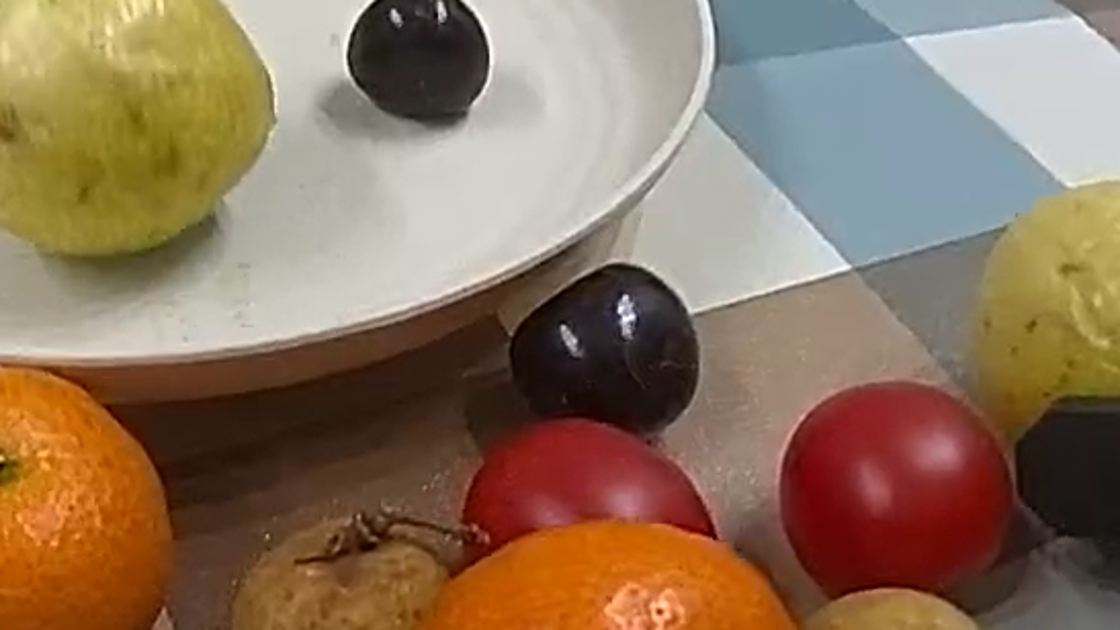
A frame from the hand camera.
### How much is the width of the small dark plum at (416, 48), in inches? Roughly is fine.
Approximately 1 in.

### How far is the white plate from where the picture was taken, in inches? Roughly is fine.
Approximately 8 in.

